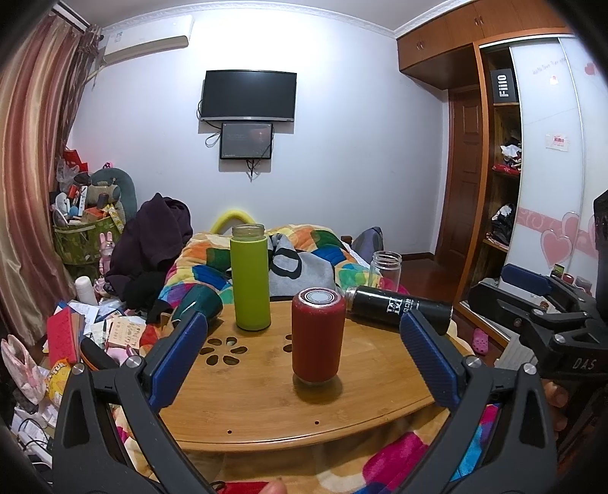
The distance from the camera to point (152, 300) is 0.694 metres.
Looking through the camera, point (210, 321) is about 0.409 metres away.
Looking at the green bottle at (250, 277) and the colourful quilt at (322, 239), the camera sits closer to the green bottle.
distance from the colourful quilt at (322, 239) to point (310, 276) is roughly 0.441 metres
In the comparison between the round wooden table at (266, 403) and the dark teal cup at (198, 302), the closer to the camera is the round wooden table.
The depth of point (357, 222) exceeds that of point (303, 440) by 2.017 metres.
